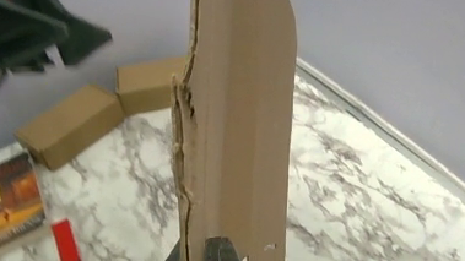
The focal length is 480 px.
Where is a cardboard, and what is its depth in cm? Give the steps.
Location: (68, 128)
Endpoints: (30, 154), (115, 97)
Span in pixels = √((115 − 30)² + (154 − 97)²) = 102 px
Physical span ≈ 18.8 cm
Distance from the camera = focal length × physical span / span in pixels = 480 × 18.8 / 102 = 88.5 cm
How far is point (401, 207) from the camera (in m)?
0.75
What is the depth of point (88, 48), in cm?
54.7
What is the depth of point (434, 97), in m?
0.76
